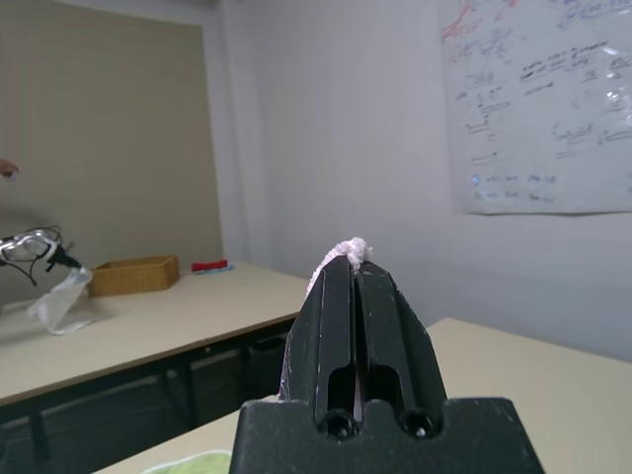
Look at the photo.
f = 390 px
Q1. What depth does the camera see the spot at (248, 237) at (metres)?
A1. 2.57 metres

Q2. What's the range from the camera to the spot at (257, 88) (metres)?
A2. 2.48 metres

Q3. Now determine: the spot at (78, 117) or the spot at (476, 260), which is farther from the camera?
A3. the spot at (78, 117)

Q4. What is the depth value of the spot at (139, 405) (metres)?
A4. 2.09 metres

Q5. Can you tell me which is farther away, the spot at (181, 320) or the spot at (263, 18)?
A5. the spot at (263, 18)

